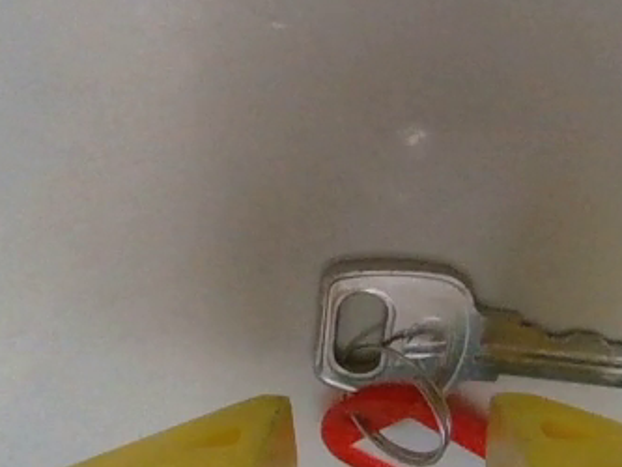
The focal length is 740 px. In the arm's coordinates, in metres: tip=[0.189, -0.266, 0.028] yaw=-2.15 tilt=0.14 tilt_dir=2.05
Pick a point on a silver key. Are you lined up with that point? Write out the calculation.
Silver key: at (402, 320)
Going straight down, the gripper lands at: (391, 390)
Error right in the image ≈ 0.002 m
Error up in the image ≈ 0.010 m
Image right, in the arm's axes = (cos(yaw), sin(yaw)) = (cos(-2.15), sin(-2.15)) = (-0.547, -0.837)
Image up, in the arm's axes = (-sin(yaw), cos(yaw)) = (0.837, -0.547)
Move = error right · image right + error up · image up = 0.002 · (-0.547, -0.837) + 0.010 · (0.837, -0.547) = (0.007, -0.007) m
New position = tip + move = (0.189, -0.266) + (0.007, -0.007) = (0.196, -0.273) m
Length of the move = √(0.007² + (-0.007)²) = 0.010 m
Lined up (within 0.02 m)? 0.010 < 0.02, so yes
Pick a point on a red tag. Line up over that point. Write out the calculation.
Red tag: at (381, 404)
Going straight down, the gripper lands at: (391, 390)
Error right in the image ≈ -0.001 m
Error up in the image ≈ -0.003 m
Image right, in the arm's axes = (cos(yaw), sin(yaw)) = (cos(-2.15), sin(-2.15)) = (-0.547, -0.837)
Image up, in the arm's axes = (-sin(yaw), cos(yaw)) = (0.837, -0.547)
Move = error right · image right + error up · image up = -0.001 · (-0.547, -0.837) + (-0.003) · (0.837, -0.547) = (-0.002, 0.002) m
New position = tip + move = (0.189, -0.266) + (-0.002, 0.002) = (0.187, -0.264) m
Length of the move = √((-0.002)² + 0.002²) = 0.003 m
Lined up already (within 0.02 m)? 0.003 < 0.02, so yes
